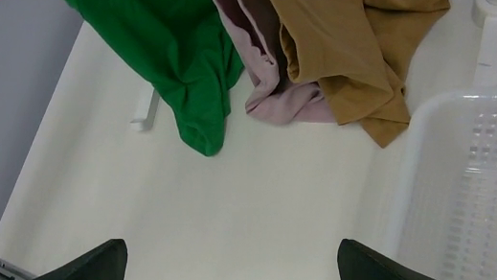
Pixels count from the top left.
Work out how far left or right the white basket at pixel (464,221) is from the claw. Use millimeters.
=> Right 242mm
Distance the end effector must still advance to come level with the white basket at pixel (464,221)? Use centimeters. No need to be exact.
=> 15cm
